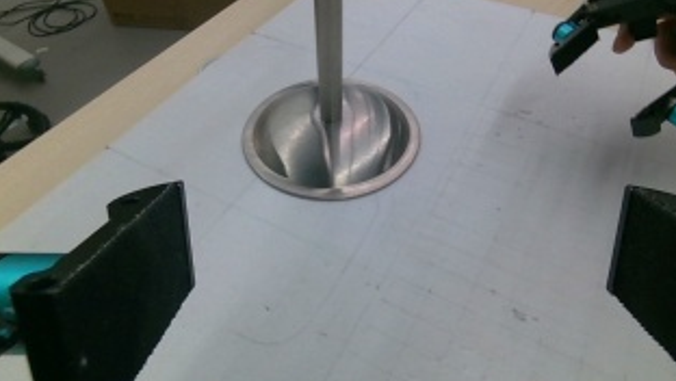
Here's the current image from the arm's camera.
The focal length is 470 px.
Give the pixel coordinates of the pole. (328, 18)
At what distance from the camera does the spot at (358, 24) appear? approx. 51.1 cm
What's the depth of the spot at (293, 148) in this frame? approx. 37.8 cm
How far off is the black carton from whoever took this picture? I can't find the black carton in this picture.
